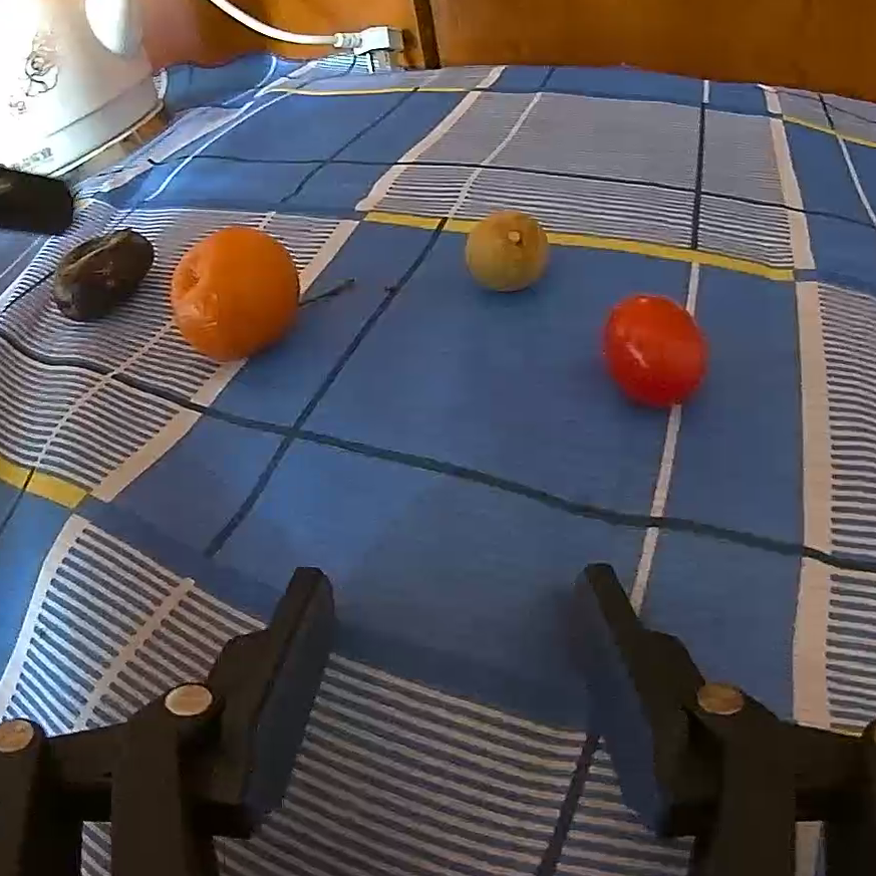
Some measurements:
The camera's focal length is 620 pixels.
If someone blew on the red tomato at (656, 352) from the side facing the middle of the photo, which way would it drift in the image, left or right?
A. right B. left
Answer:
A. right
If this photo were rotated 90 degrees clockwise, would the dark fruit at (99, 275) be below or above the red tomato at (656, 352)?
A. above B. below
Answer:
A. above
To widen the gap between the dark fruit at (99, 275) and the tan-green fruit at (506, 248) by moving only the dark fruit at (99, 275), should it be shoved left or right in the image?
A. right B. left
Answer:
B. left
